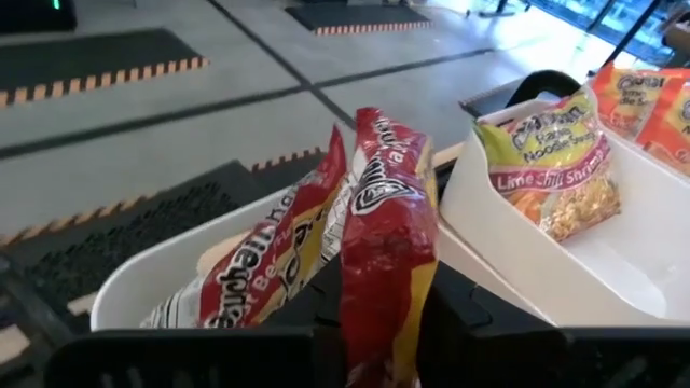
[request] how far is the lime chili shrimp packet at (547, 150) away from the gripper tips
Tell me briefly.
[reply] Estimated at 205mm.
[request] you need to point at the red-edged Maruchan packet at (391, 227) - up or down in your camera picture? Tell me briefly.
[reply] In the picture, up.
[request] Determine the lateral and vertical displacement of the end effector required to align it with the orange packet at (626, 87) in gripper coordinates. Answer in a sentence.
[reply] Move the gripper 290mm right and 40mm up.
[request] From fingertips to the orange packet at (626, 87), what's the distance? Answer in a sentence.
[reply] I'd put it at 415mm.
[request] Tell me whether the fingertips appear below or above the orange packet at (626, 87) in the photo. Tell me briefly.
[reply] In the photo, the fingertips are below the orange packet at (626, 87).
